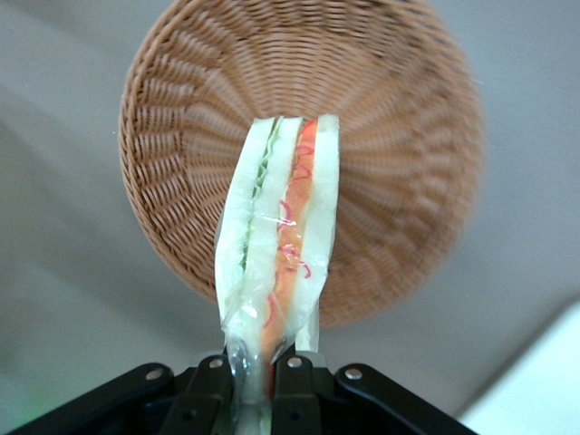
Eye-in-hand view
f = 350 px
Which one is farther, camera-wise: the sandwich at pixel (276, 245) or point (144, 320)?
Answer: Point (144, 320).
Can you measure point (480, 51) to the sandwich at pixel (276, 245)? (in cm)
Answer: 24.9 cm.
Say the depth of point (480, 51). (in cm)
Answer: 27.5 cm.
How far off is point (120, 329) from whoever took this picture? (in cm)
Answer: 43.5 cm.
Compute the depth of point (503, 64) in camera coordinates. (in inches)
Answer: 10.8 in.
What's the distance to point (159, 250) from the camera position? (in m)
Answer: 0.327 m.
